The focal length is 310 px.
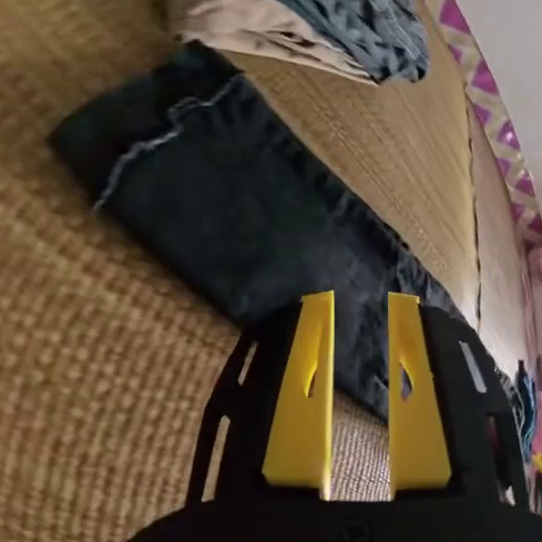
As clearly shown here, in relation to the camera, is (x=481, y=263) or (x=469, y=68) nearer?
(x=481, y=263)

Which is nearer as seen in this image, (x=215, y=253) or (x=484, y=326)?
(x=215, y=253)

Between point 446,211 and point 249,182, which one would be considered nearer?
point 249,182

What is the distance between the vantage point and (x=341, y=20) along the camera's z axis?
320 millimetres

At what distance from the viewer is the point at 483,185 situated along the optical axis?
1.12 metres

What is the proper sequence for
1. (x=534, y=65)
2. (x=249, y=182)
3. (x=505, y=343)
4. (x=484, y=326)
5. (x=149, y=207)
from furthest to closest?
(x=534, y=65), (x=505, y=343), (x=484, y=326), (x=249, y=182), (x=149, y=207)

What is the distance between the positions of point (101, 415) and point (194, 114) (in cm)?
23.3

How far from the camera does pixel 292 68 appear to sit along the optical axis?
35.7 cm

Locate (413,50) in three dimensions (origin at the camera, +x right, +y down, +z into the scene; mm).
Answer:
(202, -363, 398)

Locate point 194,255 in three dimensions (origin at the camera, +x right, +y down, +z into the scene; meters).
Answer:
(-0.056, -0.011, 0.231)

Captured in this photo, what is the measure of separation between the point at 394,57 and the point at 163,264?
450 mm

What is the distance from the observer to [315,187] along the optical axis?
0.33m

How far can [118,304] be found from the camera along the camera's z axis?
194 millimetres

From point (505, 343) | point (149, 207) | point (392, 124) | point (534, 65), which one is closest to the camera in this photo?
point (149, 207)

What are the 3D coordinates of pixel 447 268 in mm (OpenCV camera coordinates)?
(342, -8, 545)

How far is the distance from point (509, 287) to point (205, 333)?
4.644 feet

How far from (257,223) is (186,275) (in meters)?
0.08

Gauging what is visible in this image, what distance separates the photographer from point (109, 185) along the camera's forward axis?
0.665 ft

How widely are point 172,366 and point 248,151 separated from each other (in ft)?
0.64

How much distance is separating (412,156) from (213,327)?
1.719ft

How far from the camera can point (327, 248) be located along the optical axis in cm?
31.9

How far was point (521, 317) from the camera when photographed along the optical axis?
1.28m

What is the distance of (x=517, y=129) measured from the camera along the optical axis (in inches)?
61.57
